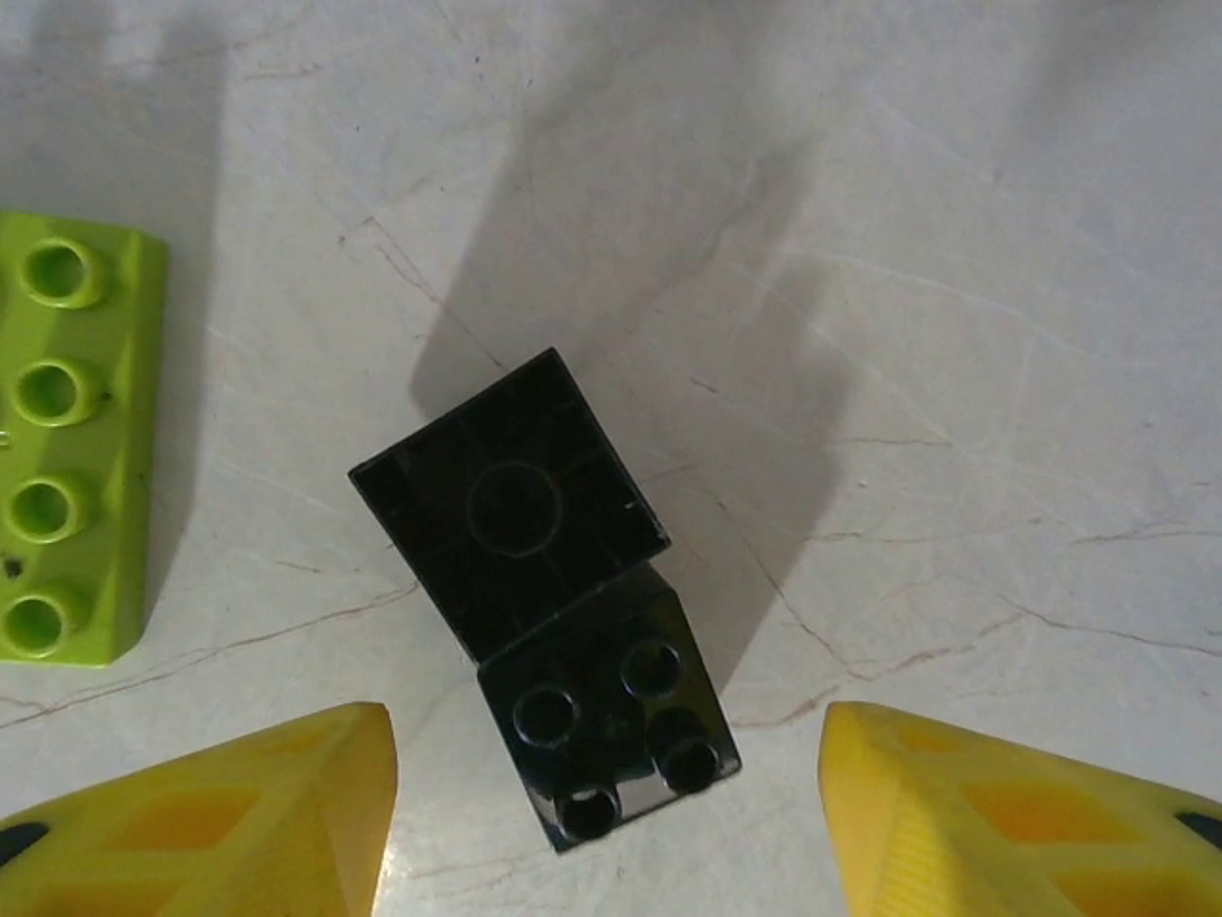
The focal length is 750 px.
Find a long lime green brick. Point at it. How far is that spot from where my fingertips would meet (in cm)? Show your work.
Where the fingertips would meet: at (606, 744), depth ~ 9.3 cm
Long lime green brick: at (83, 285), depth ~ 9.8 cm
Forward = object depth - fingertip depth = 9.8 - 9.3 = 0.5 cm
Right of the fingertips ~ -6.9 cm
Down from the fingertips ~ -5.8 cm
Total distance = sqrt(forward**2 + right**2 + down**2) = sqrt(0.5**2 + (-6.9)**2 + (-5.8)**2) = 9.0 cm
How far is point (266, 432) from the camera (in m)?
0.117
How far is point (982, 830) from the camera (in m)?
0.062
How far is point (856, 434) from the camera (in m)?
0.132
